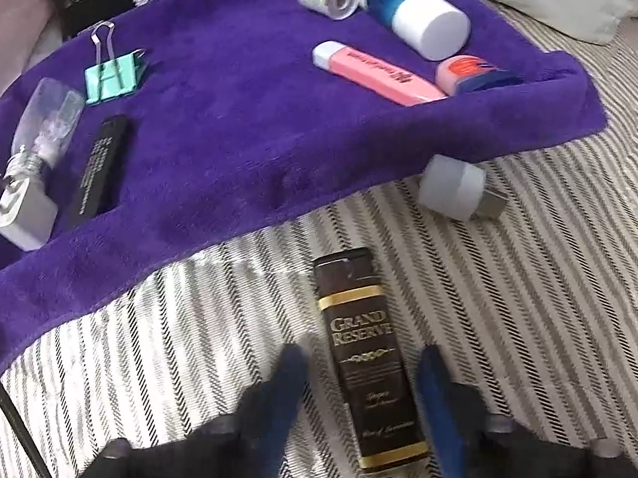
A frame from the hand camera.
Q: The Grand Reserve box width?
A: Approx. 0.9 inches.
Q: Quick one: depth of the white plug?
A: Approx. 5.2 inches.
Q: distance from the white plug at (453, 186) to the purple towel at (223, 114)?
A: Approx. 4.8 inches.
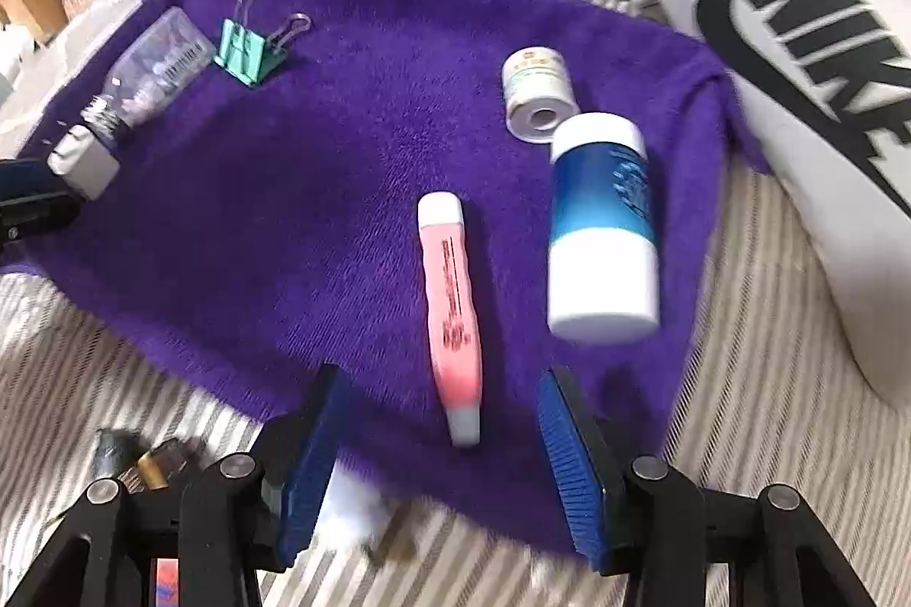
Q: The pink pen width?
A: Approx. 0.6 inches.
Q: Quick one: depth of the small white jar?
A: Approx. 6.7 inches.
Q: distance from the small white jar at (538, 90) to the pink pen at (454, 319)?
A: Approx. 3.7 inches.
